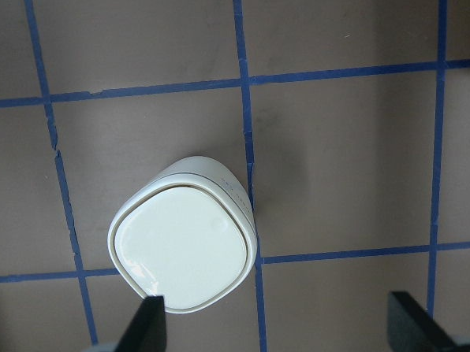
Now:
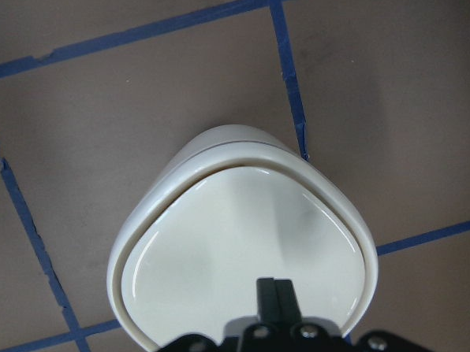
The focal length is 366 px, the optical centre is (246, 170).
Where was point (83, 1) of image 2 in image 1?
[126, 65]
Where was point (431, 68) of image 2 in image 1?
[343, 143]
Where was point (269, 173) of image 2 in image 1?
[202, 194]
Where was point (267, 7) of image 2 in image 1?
[240, 87]
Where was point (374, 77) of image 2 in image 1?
[303, 142]
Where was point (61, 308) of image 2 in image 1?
[74, 254]
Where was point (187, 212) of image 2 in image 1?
[155, 206]
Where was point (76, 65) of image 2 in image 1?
[115, 102]
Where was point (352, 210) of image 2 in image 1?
[243, 222]
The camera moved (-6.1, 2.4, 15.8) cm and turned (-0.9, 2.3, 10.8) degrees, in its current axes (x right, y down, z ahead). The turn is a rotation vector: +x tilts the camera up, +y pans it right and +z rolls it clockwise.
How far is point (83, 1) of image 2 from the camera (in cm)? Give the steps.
In image 1: (126, 65)
Lens distortion: small
Without the rotation = (126, 65) rotated by (0.9, -2.3, -10.8) degrees = (90, 83)
Parallax in y = 83 - 1 = 82 px
Pixels from centre = 83 - 170 = -87 px
Depth = (focal length × move down - pixels from centre × move ahead) / parallax = (366 × 2.4 - (-87) × 15.8) / 82 = (878.4 - (-1374.6)) / 82 = 2253 / 82 = 27.5 cm
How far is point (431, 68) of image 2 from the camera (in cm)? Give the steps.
In image 1: (343, 143)
Lens distortion: small
Without the rotation = (343, 143) rotated by (0.9, -2.3, -10.8) degrees = (320, 121)
Parallax in x = 320 - 431 = -111 px
Pixels from centre = 320 - 246 = 74 px
Depth = (focal length × move right - pixels from centre × move ahead) / parallax = (366 × (-6.1) - 74 × 15.8) / (-111) = (-2232.6 - 1169.2) / (-111) = -3401.8 / (-111) = 30.6 cm
